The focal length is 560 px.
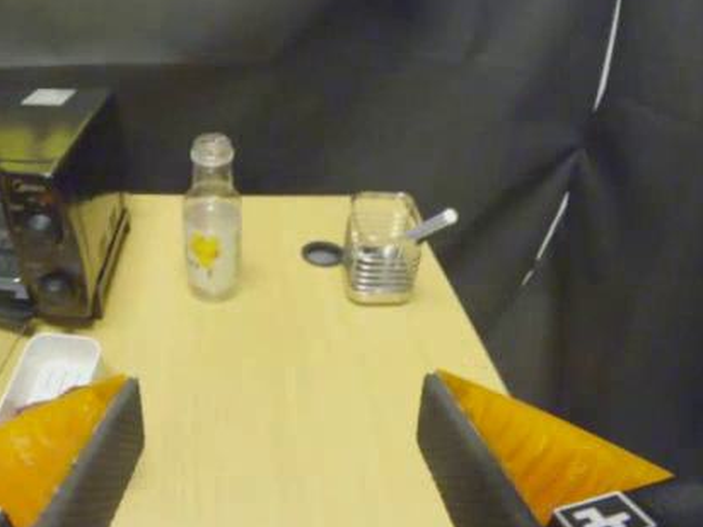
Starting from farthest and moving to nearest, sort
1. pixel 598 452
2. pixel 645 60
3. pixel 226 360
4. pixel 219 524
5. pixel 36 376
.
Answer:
pixel 645 60 > pixel 226 360 > pixel 36 376 > pixel 219 524 > pixel 598 452

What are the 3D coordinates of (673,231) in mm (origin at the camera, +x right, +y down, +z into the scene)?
(492, -33, 729)

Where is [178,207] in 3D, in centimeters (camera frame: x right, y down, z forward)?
(-22.9, -8.2, 69.5)

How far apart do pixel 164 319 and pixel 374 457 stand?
0.26 m

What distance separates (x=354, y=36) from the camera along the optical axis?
726 millimetres

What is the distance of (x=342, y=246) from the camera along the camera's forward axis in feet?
2.19

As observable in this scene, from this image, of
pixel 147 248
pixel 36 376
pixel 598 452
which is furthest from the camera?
pixel 147 248

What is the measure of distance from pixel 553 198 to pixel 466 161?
21.2cm

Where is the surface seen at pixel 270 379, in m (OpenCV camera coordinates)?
(-0.069, 0.120, 0.479)

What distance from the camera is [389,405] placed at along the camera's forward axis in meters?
0.47

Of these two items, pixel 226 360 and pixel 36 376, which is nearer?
pixel 36 376

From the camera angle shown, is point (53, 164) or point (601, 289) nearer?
point (53, 164)

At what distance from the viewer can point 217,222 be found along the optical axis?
51.2cm

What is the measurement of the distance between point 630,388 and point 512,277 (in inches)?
14.17

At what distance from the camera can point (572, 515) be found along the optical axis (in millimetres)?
80

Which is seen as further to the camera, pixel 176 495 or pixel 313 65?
pixel 313 65

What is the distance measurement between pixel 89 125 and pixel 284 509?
1.376ft

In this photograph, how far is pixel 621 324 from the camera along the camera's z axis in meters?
0.84

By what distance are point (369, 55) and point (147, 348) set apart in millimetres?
558

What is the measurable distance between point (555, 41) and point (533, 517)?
878 millimetres

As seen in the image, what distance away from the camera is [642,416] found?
2.553 feet

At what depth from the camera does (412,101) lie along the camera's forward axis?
2.641 ft

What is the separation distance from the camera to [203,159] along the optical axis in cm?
48.6
